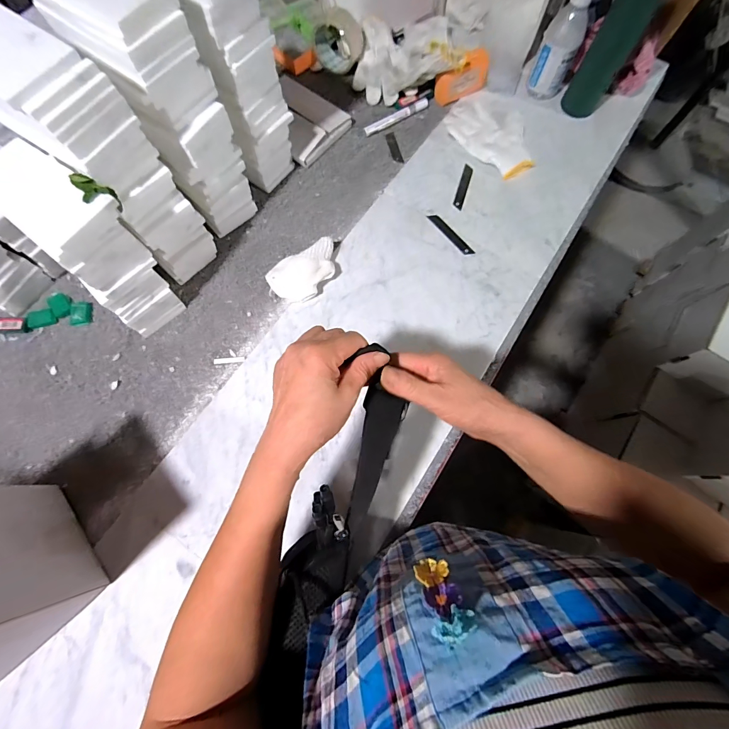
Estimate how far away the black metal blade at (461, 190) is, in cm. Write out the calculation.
Opposite edges: (469, 165), (456, 208)
Actual size parallel to the image plane ~ 8.1 cm
Apparent size = sqrt((469 - 456)**2 + (208 - 165)**2) = 45 px
Focal length ~ 360 px
Distance = focal length * actual size / apparent size = 360 * 8.1 / 45 = 64.8 cm
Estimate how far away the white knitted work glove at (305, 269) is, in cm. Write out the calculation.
Opposite edges: (266, 281), (334, 243)
Actual size parallel to the image plane ~ 12.2 cm
Apparent size = sqrt((334 - 266)**2 + (281 - 243)**2) = 78 px
Distance = focal length * actual size / apparent size = 360 * 12.2 / 78 = 56.3 cm
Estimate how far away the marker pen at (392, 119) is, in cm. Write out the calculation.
Opposite edges: (364, 134), (428, 100)
Actual size parallel to the image plane ~ 13.9 cm
Apparent size = sqrt((428 - 364)**2 + (134 - 100)**2) = 72 px
Distance = focal length * actual size / apparent size = 360 * 13.9 / 72 = 69.5 cm
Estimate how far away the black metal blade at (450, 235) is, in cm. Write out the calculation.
Opposite edges: (431, 214), (471, 254)
Actual size parallel to the image plane ~ 9.5 cm
Apparent size = sqrt((471 - 431)**2 + (254 - 214)**2) = 57 px
Distance = focal length * actual size / apparent size = 360 * 9.5 / 57 = 60.0 cm
